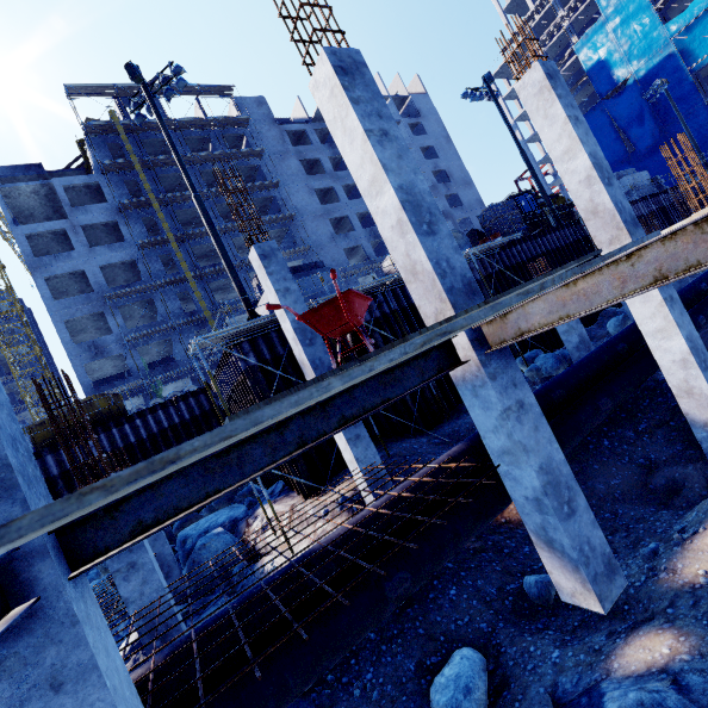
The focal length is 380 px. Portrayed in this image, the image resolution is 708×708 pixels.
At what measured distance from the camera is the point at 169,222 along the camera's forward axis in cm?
3780

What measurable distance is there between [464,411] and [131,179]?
3874 cm

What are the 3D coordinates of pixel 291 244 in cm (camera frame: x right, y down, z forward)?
(-733, -1284, 4547)

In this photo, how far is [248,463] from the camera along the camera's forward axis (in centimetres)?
357

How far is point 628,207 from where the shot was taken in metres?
7.50

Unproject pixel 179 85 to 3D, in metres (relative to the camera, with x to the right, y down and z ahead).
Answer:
(-6.86, -10.57, 15.44)

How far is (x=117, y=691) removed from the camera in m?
2.68

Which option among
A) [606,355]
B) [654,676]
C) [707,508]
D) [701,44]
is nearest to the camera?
[654,676]

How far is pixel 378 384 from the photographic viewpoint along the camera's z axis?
14.4 feet

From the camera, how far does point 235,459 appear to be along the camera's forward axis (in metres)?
3.53

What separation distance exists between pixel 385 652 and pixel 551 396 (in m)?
6.11

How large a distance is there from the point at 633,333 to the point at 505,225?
13.7 meters

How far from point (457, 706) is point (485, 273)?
59.1 ft

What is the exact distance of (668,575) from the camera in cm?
520

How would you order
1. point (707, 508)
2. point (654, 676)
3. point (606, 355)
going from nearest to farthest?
point (654, 676) → point (707, 508) → point (606, 355)

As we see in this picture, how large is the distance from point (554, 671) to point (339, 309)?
550cm

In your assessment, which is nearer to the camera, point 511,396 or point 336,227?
point 511,396

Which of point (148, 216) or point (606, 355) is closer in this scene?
point (606, 355)

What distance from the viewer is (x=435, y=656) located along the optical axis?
5.74 metres

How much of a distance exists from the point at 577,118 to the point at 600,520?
820 centimetres

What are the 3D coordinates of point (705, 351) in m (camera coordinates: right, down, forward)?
(6.86, -0.06, 7.28)

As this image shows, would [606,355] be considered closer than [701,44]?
Yes

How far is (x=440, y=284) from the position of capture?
483 cm
